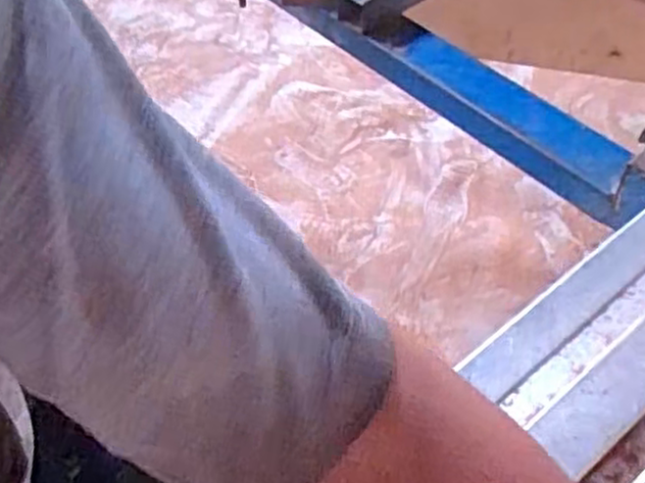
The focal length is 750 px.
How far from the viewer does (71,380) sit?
0.206 meters

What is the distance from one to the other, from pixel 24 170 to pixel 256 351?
82mm

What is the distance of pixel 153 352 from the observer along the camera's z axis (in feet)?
0.672

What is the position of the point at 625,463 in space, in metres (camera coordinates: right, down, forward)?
(0.186, 0.136, 0.462)

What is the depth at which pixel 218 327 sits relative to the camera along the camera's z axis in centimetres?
21.4

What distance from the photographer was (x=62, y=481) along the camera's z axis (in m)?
0.578

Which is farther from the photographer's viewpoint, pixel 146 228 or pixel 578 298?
pixel 578 298

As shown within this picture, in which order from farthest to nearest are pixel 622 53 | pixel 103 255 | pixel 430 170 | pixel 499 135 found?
pixel 430 170, pixel 622 53, pixel 499 135, pixel 103 255

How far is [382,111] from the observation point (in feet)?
5.974

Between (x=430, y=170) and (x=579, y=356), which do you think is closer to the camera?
(x=579, y=356)

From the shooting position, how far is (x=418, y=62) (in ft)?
2.508

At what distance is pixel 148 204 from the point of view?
207 millimetres

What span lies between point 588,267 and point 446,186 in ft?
3.830

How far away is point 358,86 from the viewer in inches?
73.65

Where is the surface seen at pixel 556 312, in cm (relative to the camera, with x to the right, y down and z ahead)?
(16.0, 4.8, 51.5)

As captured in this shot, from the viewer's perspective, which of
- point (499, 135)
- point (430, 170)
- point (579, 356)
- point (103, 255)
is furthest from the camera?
point (430, 170)

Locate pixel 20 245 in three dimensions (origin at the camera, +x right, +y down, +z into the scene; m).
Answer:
(-0.075, 0.001, 0.186)

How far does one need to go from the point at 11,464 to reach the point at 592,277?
40.6 cm

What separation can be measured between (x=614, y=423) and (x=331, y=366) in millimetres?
304

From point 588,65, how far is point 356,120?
1.788 ft

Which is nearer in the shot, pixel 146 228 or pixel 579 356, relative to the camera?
pixel 146 228

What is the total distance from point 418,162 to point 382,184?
0.166 meters

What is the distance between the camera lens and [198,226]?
8.40 inches
